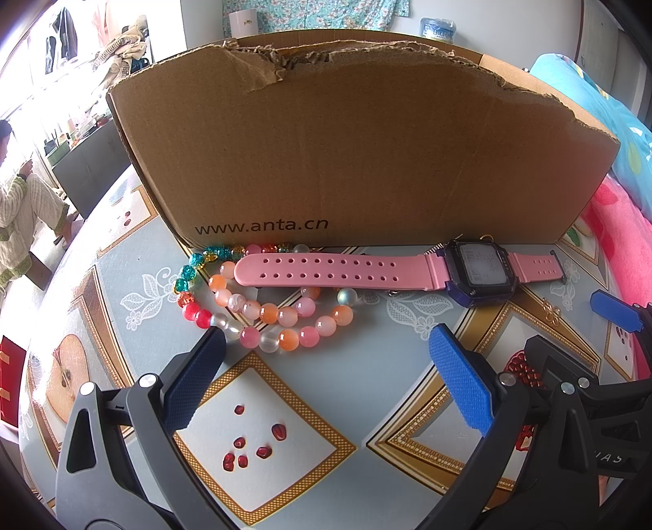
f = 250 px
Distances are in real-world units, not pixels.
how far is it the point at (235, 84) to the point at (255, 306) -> I'd say 13.2 cm.
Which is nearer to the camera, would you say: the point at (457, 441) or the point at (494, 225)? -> The point at (457, 441), by the look of it.
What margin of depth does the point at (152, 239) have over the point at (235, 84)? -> Close to 11.8 cm.
